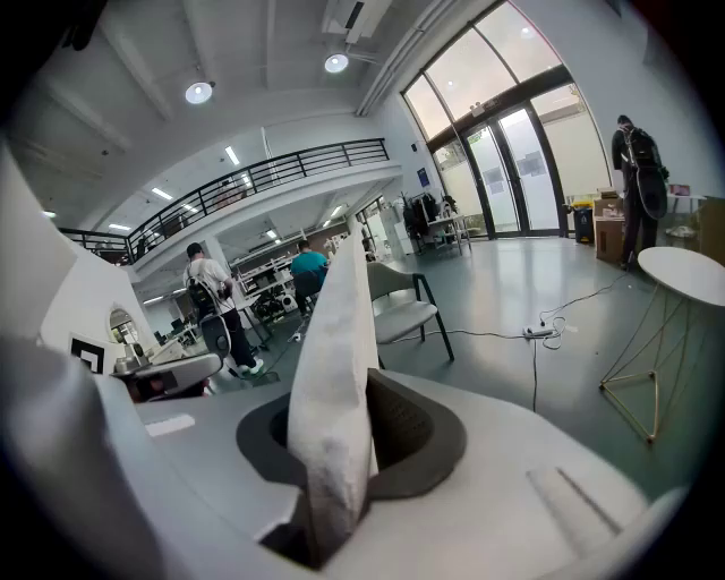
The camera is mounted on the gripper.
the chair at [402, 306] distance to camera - 1.16 meters
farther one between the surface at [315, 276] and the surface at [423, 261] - the surface at [423, 261]
